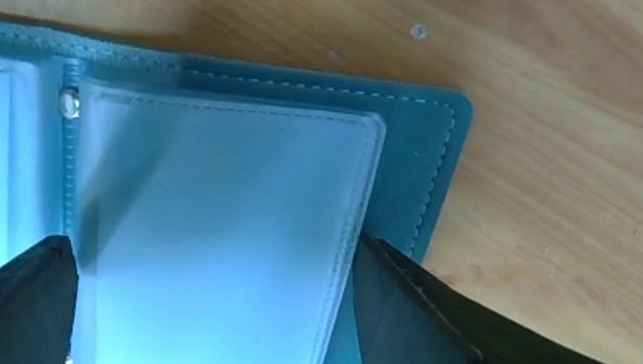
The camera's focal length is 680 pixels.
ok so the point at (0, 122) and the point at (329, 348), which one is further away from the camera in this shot the point at (329, 348)
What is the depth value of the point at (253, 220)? 14.5 cm
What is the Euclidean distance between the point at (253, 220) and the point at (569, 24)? 7.2 cm
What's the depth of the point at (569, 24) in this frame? 13.5 cm
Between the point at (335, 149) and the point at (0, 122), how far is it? 7.0 cm
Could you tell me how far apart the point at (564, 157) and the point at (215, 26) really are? 7.7 cm
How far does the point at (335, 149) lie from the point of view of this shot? 13.9 cm
